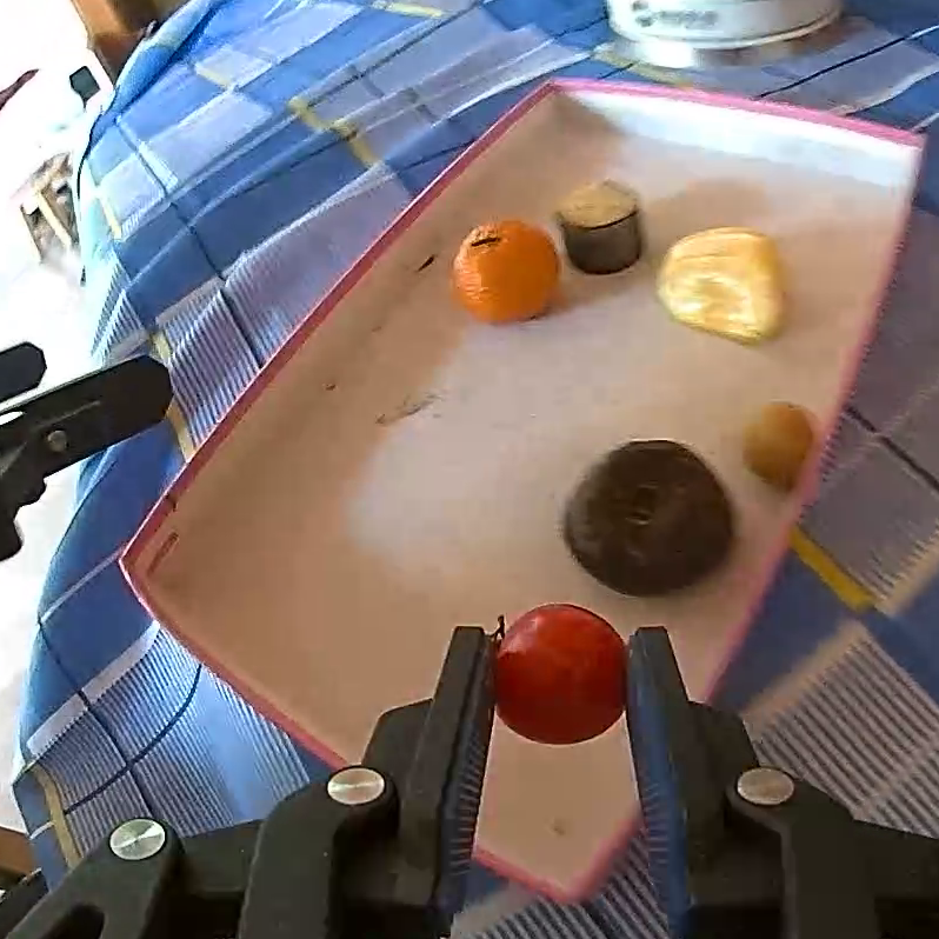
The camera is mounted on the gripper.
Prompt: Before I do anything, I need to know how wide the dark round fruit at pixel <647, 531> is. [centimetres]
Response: 4.4 centimetres or so.

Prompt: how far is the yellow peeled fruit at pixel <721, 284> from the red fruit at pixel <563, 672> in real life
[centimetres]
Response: ~16.5 centimetres

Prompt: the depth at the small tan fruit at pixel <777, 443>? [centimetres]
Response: That's 20.3 centimetres.

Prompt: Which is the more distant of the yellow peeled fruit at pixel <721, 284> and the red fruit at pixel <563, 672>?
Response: My answer is the yellow peeled fruit.

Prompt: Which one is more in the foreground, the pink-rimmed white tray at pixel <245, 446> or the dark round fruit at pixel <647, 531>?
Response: The dark round fruit, it seems.

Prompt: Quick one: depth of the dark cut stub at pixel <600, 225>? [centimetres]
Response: The dark cut stub at pixel <600, 225> sits about 26.4 centimetres away.

